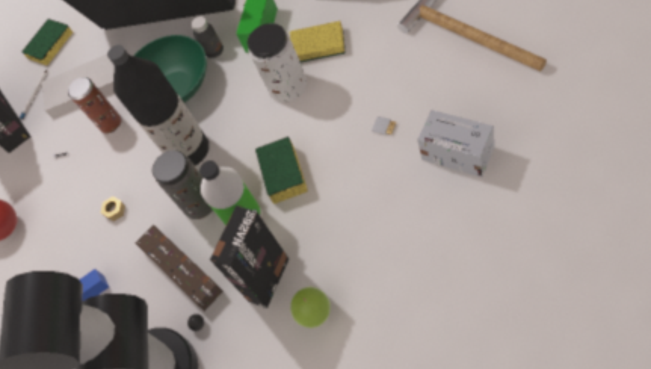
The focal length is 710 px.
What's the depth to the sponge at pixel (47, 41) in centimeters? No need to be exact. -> 160 cm
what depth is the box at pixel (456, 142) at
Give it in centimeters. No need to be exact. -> 119 cm
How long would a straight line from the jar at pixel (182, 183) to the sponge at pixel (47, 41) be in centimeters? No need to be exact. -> 64 cm
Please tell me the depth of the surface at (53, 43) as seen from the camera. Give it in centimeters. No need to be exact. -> 159 cm
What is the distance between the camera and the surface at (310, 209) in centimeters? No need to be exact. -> 127 cm
